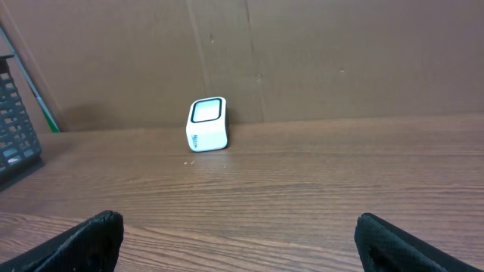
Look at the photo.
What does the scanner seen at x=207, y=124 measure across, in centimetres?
~9.4 centimetres
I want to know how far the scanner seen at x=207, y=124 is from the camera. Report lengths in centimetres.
~54.4 centimetres
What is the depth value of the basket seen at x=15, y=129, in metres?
~0.578 metres
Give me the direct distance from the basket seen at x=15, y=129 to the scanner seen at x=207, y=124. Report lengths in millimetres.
~464 millimetres
